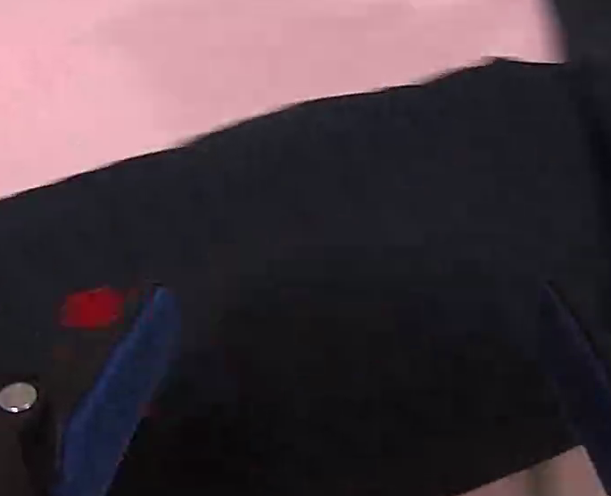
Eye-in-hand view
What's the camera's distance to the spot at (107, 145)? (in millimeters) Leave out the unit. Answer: 259
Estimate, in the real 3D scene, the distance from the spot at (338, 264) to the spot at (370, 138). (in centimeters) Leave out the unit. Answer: 5.9
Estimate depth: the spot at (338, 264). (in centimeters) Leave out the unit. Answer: 19.4
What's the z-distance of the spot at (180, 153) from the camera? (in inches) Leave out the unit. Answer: 8.7
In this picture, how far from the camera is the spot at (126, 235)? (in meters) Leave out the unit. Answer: 0.194
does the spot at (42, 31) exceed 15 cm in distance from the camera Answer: yes
